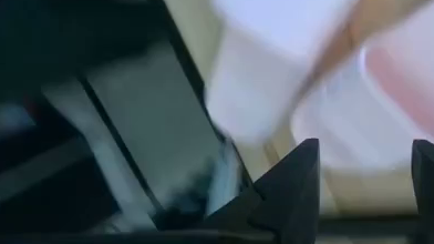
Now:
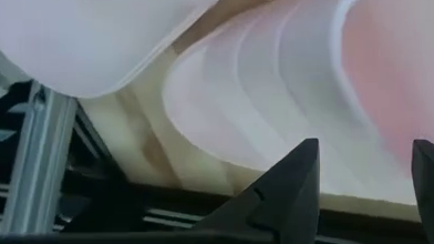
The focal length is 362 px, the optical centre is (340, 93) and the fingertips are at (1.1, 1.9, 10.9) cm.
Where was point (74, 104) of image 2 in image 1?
[236, 155]
